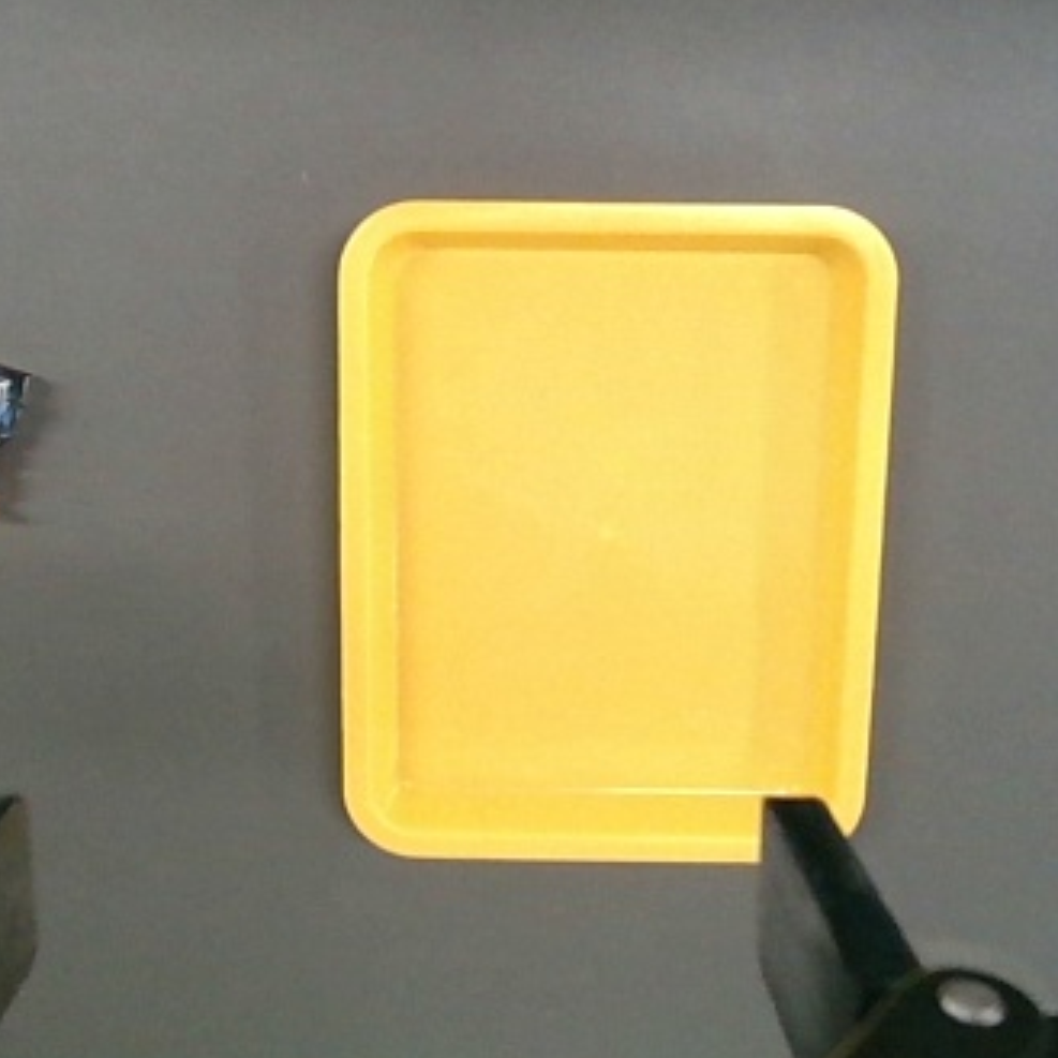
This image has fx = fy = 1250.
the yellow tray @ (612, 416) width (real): 0.26 meters
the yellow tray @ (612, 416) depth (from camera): 0.63 meters
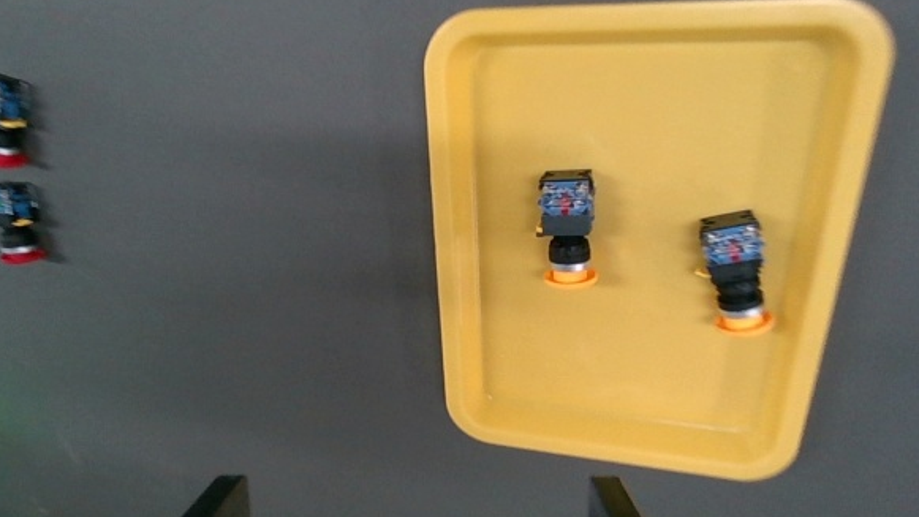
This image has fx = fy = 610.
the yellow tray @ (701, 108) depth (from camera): 0.39 meters
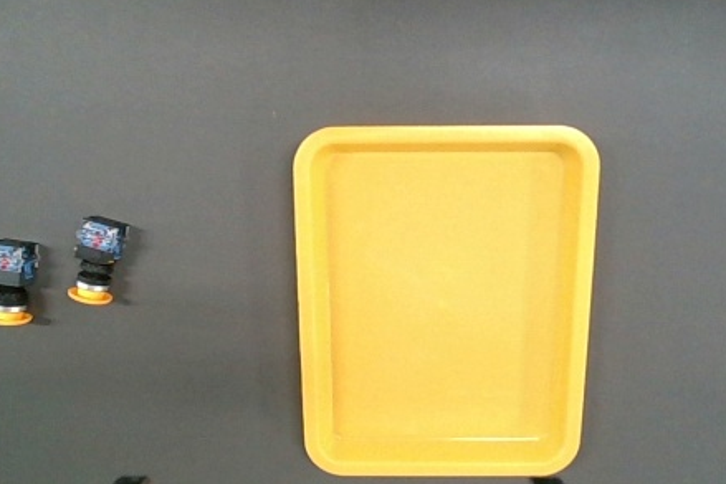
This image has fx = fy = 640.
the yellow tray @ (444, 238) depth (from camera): 0.59 meters
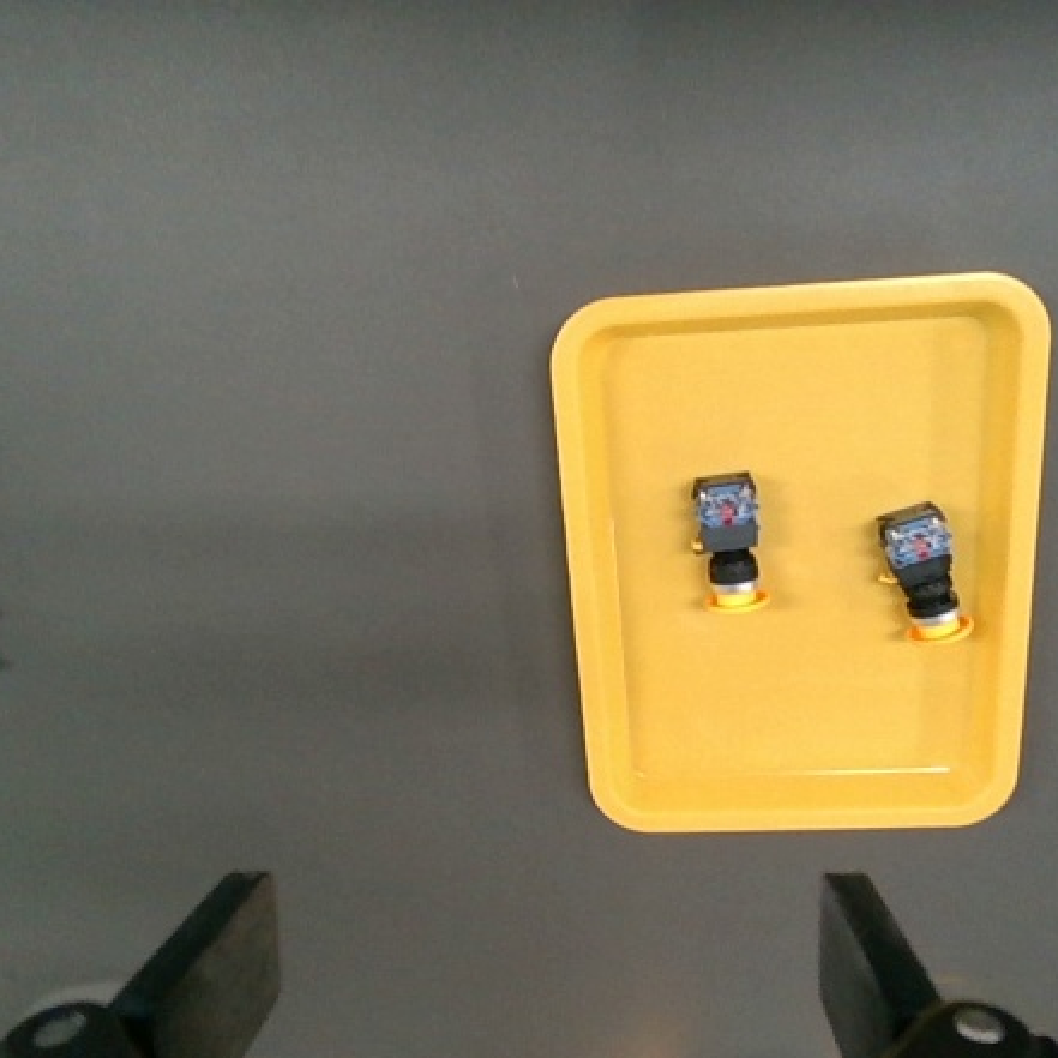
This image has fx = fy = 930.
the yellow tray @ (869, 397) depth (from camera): 0.53 meters
